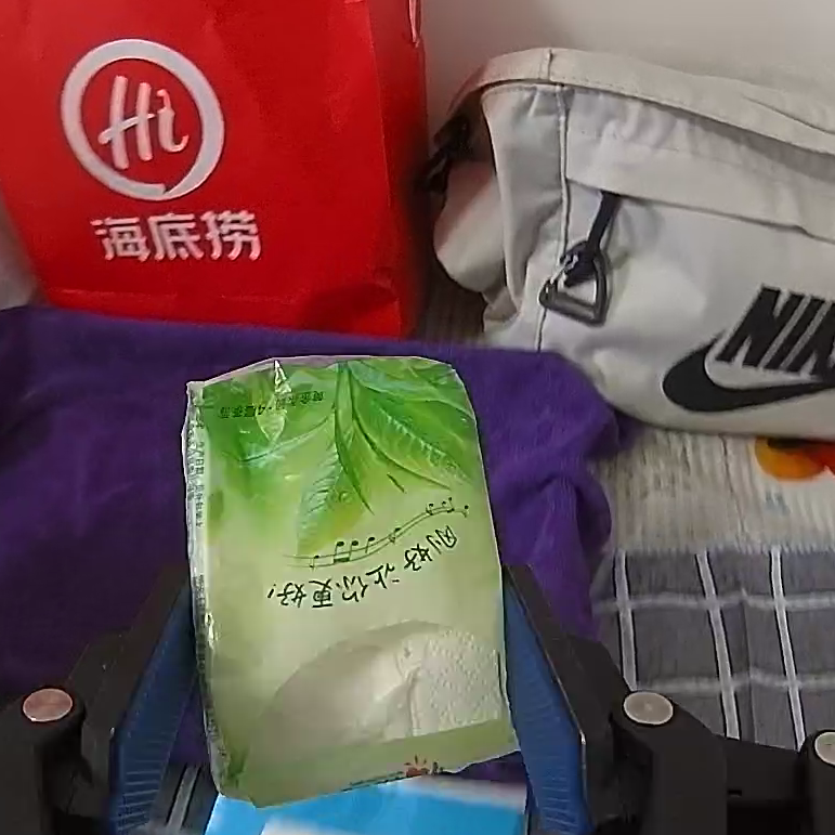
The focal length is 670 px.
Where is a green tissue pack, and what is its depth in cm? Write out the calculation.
Pixel: (343, 543)
Opposite edges: (193, 589), (498, 561)
Apparent size = √((498 - 193)² + (589 - 561)²) = 306 px
Physical size ≈ 5.2 cm
Depth = focal length · physical size / apparent size = 670 · 5.2 / 306 = 11.4 cm
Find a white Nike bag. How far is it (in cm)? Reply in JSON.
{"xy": [777, 259], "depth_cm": 24.8}
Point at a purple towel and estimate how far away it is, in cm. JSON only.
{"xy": [24, 533], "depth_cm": 31.1}
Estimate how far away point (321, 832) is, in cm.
16.0
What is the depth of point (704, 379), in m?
0.287
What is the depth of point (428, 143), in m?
0.360
